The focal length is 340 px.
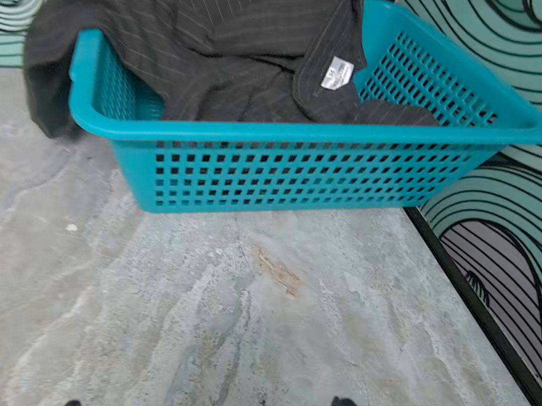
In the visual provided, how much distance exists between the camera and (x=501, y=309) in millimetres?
363

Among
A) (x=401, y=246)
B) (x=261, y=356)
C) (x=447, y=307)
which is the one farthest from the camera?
(x=401, y=246)

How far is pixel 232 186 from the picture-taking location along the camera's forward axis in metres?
0.270

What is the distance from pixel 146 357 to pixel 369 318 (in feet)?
0.549

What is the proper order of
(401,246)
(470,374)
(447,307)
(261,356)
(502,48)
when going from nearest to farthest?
1. (261,356)
2. (470,374)
3. (447,307)
4. (401,246)
5. (502,48)

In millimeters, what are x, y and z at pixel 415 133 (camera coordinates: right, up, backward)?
(92, 42, -251)

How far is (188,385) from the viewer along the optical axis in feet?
0.658

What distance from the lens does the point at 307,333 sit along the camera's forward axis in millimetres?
249

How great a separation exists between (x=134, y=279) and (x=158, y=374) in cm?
6.9

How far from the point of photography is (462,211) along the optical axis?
0.406m

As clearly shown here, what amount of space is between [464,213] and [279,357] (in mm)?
272

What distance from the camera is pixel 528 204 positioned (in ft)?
1.140

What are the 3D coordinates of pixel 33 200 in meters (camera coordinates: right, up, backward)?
(-0.205, 0.003, -0.260)

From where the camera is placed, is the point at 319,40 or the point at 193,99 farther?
the point at 319,40

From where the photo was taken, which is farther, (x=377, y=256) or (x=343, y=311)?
(x=377, y=256)

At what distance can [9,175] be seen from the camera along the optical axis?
10.63 inches

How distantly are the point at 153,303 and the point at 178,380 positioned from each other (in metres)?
0.054

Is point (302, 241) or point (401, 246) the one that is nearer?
point (302, 241)

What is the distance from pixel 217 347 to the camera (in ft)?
0.732

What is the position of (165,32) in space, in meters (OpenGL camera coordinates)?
(-0.101, 0.151, -0.317)

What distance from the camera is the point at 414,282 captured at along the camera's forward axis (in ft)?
1.010

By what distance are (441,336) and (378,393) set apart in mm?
75

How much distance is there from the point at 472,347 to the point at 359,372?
0.318 ft
